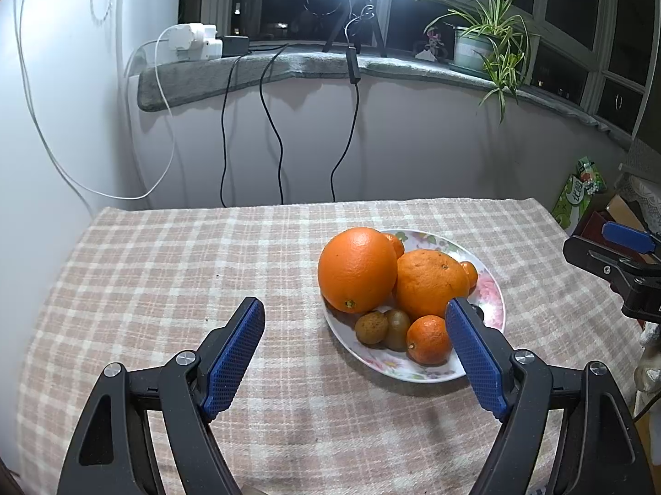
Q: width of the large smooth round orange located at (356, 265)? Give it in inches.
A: 2.5 in
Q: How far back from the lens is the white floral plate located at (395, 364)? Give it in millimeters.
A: 198 mm
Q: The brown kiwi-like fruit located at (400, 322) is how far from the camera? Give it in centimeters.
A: 21.7 cm
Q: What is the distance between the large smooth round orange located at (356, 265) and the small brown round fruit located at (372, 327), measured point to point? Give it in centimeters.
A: 5.0 cm
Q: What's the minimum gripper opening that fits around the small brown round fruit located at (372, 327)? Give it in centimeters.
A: 2.6 cm
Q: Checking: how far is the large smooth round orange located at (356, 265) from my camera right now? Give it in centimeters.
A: 20.6 cm
